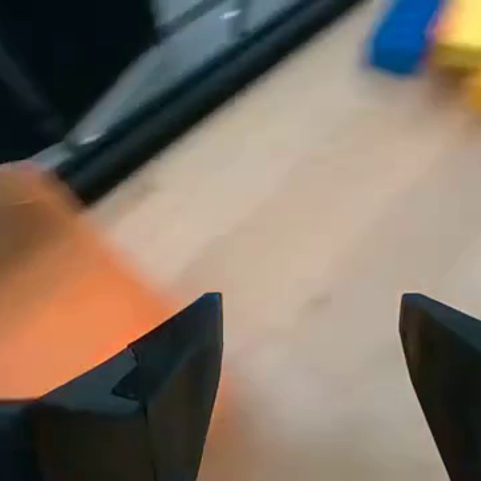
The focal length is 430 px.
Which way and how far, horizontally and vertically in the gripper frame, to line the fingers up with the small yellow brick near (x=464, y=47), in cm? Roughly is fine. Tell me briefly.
It's 9 centimetres to the right and 8 centimetres up.
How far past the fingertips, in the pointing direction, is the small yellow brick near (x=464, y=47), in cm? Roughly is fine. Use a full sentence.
The remaining forward travel before the fingers are even with the small yellow brick near (x=464, y=47) is 15 centimetres.
